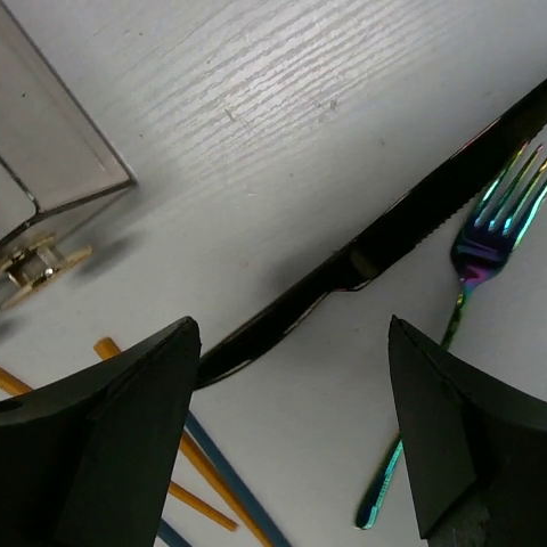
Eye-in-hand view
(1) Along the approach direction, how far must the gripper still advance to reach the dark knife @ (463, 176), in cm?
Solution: About 5.9 cm.
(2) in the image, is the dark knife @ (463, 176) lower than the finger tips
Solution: No.
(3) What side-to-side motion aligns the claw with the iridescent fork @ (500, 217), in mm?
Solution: Just about 80 mm to the right.
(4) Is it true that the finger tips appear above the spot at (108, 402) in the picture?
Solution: Yes.
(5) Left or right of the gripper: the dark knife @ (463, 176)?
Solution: The dark knife @ (463, 176)? right.
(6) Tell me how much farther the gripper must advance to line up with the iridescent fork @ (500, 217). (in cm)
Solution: About 4.9 cm along the axis.
